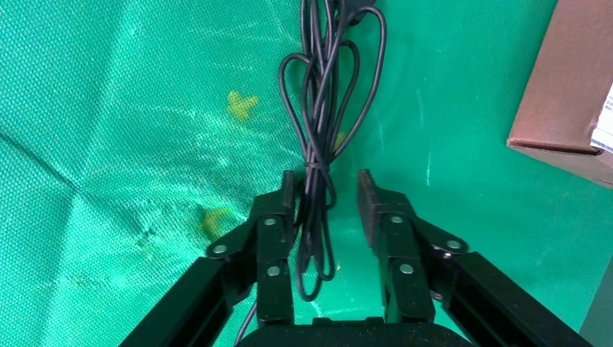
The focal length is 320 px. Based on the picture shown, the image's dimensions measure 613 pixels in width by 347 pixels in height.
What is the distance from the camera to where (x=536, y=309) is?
0.073m

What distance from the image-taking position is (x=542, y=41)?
0.205 m

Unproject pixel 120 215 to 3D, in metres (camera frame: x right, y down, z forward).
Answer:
(-0.082, 0.017, 0.136)

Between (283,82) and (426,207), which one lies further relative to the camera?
(426,207)

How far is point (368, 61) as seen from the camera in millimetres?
163

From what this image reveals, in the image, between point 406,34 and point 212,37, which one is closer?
point 212,37

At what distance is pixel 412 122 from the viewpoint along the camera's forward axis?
0.181m

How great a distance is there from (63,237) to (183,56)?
9.1cm

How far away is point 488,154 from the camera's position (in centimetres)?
20.9

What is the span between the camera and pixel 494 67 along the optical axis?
0.195 meters

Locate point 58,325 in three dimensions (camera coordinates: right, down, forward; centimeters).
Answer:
(-11.0, 6.5, 13.7)

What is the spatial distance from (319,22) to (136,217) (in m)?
0.118

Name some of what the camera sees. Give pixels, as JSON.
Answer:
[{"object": "cord", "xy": [319, 108]}]

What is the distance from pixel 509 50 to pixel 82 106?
23.3cm

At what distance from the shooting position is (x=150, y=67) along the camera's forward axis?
0.420 ft

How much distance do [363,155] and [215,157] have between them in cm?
7.9

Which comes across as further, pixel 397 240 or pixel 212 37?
pixel 212 37

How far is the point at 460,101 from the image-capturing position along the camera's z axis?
0.626 ft
